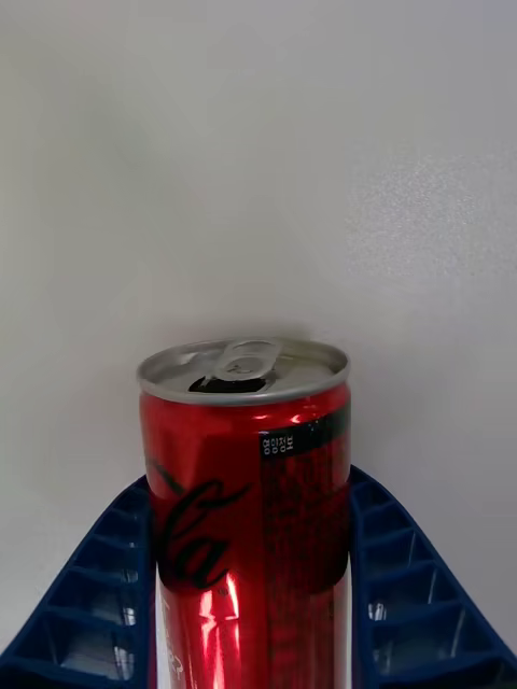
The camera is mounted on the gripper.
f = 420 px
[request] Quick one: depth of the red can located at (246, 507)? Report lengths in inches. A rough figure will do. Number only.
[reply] 4
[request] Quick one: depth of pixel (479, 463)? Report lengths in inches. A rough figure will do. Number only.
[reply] 5
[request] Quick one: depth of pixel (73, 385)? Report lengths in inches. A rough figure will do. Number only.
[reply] 5
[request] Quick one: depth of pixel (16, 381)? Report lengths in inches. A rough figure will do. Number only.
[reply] 5
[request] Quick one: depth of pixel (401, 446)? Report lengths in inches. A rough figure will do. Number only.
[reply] 5
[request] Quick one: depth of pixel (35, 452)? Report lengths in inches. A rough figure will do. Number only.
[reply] 6
